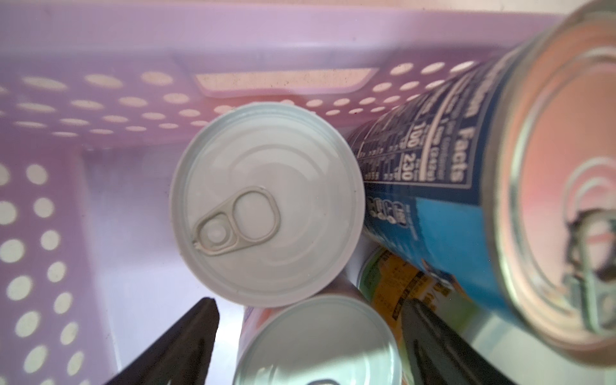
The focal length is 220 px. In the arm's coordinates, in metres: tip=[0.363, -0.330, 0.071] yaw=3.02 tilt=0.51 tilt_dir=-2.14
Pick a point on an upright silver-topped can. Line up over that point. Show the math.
Upright silver-topped can: pixel (316, 342)
Spot straight below the gripper: (309, 311)
Gap right in the image ≈ 0.002 m
Gap up in the image ≈ -0.011 m
Image right, in the arm's axes = (cos(yaw), sin(yaw)) = (cos(3.02), sin(3.02)) = (-0.993, 0.121)
Image up, in the arm's axes = (-sin(yaw), cos(yaw)) = (-0.121, -0.993)
Move = gap right × image right + gap up × image up = 0.002 × (-0.993, 0.121) + (-0.011) × (-0.121, -0.993) = (-0.001, 0.011) m
Target = tip + move = (0.363, -0.330) + (-0.001, 0.011) = (0.362, -0.319) m
Distance to move = √((-0.001)² + 0.011²) = 0.011 m
Lined up to begin with (within 0.02 m)? 0.011 < 0.02, so yes
